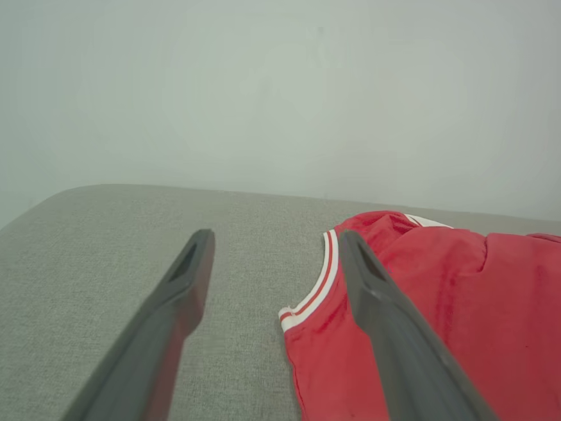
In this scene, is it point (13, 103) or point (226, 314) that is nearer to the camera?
point (226, 314)

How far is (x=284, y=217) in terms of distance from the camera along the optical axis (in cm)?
40.7

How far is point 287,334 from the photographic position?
0.230 metres

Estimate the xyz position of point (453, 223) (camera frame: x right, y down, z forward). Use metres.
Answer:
(0.248, 0.018, 0.457)

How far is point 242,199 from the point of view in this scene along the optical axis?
17.83 inches

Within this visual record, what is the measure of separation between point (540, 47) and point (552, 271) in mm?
514

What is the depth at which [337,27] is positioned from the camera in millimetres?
553

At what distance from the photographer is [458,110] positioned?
2.032 feet

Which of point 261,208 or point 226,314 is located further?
point 261,208

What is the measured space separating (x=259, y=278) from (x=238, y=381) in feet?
0.339

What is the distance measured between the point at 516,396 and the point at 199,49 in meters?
0.618

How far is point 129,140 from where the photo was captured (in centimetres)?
61.1

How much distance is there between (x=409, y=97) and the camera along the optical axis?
0.606 metres

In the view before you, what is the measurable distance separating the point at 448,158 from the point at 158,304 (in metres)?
0.706

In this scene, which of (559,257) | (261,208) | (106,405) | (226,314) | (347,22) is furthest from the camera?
(347,22)

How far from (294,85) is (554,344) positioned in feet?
1.703

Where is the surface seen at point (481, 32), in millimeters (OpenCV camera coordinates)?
(351, -312, 567)

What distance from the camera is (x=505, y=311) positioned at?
243 millimetres

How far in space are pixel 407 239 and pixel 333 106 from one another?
37.5 cm

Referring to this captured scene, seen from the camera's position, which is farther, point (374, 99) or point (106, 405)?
point (374, 99)

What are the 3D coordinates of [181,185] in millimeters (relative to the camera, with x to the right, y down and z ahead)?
(-211, -54, 653)

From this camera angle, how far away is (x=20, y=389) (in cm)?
18.3

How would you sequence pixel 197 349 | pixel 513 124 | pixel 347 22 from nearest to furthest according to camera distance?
1. pixel 197 349
2. pixel 347 22
3. pixel 513 124
